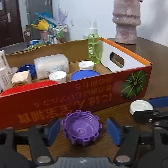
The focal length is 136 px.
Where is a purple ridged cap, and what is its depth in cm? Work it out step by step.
Position in the image: (81, 127)
Edge pixels: (64, 134), (99, 121)
Size in the image = √((99 − 64)² + (134 − 121)²) = 37 px
True size ≈ 4.9 cm
Depth = focal length × true size / size in the image = 136 × 4.9 / 37 = 18.0 cm
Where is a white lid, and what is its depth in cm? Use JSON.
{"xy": [140, 107], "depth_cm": 20.7}
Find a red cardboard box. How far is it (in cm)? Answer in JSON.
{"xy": [66, 105], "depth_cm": 19.2}
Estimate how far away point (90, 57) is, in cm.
37.4
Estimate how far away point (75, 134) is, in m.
0.169
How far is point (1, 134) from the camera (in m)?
0.079
